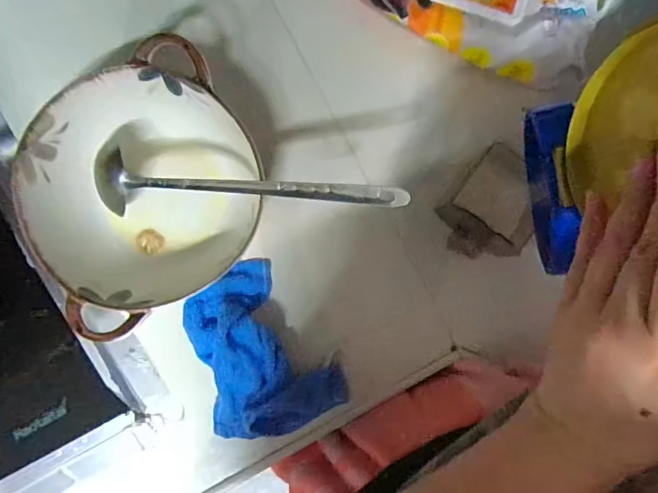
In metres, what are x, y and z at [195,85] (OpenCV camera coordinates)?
(-0.110, -0.133, 0.389)

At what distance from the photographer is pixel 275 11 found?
473 millimetres

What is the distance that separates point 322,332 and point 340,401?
7.1 cm

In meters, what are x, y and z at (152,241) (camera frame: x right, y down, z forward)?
(-0.168, -0.004, 0.449)

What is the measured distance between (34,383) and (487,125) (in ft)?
2.33

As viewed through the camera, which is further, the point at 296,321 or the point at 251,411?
the point at 296,321

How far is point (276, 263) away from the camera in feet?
1.55

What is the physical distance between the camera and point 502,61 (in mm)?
442

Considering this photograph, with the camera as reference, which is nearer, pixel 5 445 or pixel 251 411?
pixel 251 411

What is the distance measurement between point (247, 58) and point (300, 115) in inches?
2.99

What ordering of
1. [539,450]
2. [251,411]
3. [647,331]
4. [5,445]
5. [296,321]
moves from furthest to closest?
[5,445] > [296,321] > [251,411] > [539,450] > [647,331]

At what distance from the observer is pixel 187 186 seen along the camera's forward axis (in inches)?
15.28

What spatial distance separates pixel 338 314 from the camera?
1.581ft

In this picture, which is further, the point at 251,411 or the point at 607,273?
the point at 251,411

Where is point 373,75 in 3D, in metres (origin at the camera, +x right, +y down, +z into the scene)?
(0.046, -0.177, 0.482)

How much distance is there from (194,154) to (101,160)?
0.269 feet

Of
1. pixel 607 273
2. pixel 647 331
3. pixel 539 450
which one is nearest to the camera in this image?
pixel 647 331

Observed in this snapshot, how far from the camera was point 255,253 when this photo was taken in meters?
0.47

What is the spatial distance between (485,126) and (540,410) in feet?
0.98

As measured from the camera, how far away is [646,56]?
0.24 meters

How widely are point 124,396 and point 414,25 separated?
44.8cm

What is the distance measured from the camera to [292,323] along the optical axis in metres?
0.47

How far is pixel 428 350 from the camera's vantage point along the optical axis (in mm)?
487
